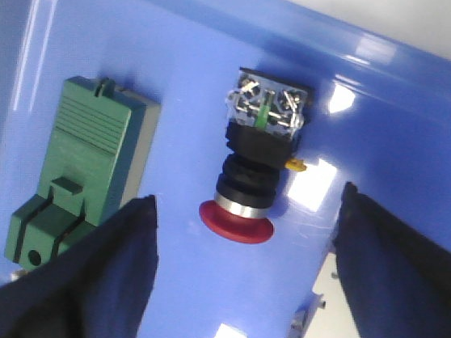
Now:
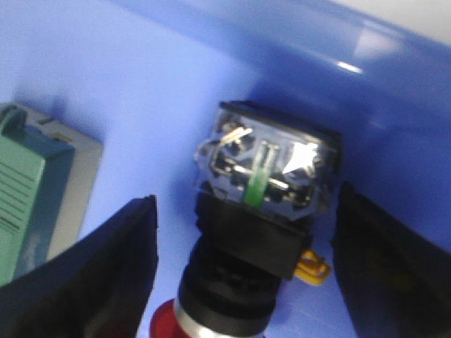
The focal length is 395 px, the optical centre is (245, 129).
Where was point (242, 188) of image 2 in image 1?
[253, 118]
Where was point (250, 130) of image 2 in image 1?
[258, 83]
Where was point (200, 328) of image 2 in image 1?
[231, 203]
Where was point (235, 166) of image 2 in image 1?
[249, 106]
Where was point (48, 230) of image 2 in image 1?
[130, 158]
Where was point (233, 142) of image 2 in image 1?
[248, 91]
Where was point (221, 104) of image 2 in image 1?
[240, 68]
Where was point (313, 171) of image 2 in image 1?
[294, 105]
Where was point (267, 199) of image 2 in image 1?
[269, 123]
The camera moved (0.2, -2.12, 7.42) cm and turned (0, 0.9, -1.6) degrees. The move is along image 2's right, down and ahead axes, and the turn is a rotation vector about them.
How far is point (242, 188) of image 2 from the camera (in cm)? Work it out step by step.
In image 1: (253, 118)
Lens distortion: small
Corrected for the turn = (253, 118) rotated by (0, -0.9, 1.6) degrees = (247, 118)
Parallax in y = 118 - 188 = -70 px
Pixels from centre = 118 - 129 = -11 px
Depth = (focal length * move down - pixels from centre * move ahead) / parallax = (395 * (-2.12) - (-11) * 7.42) / (-70) = (-837.4 - (-81.62)) / (-70) = -755.78 / (-70) = 10.8 cm
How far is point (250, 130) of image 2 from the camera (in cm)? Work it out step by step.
In image 1: (258, 83)
Lens distortion: small
Corrected for the turn = (258, 83) rotated by (0, -0.9, 1.6) degrees = (253, 83)
Parallax in y = 83 - 130 = -47 px
Pixels from centre = 83 - 129 = -46 px
Depth = (focal length * move down - pixels from centre * move ahead) / parallax = (395 * (-2.12) - (-46) * 7.42) / (-47) = (-837.4 - (-341.32)) / (-47) = -496.08 / (-47) = 10.6 cm
